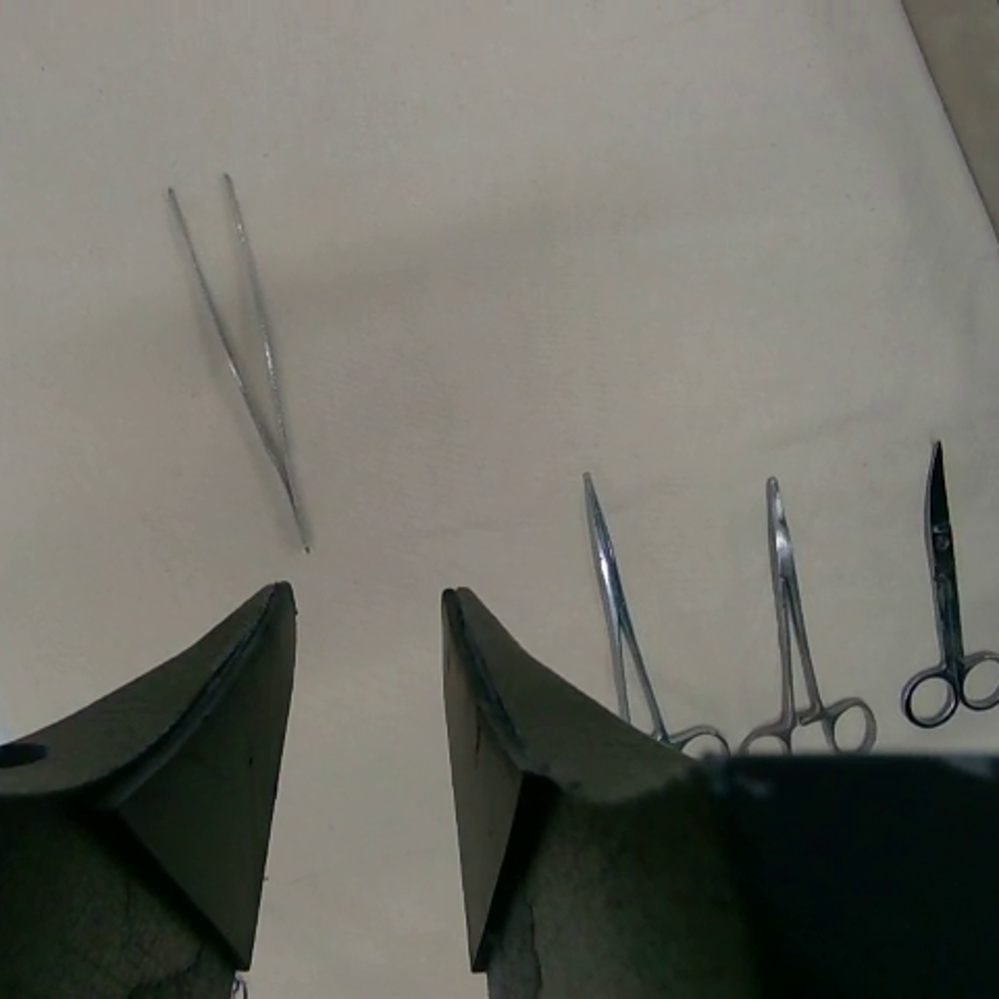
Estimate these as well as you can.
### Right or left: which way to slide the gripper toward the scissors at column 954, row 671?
right

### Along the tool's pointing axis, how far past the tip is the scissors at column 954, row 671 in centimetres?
10

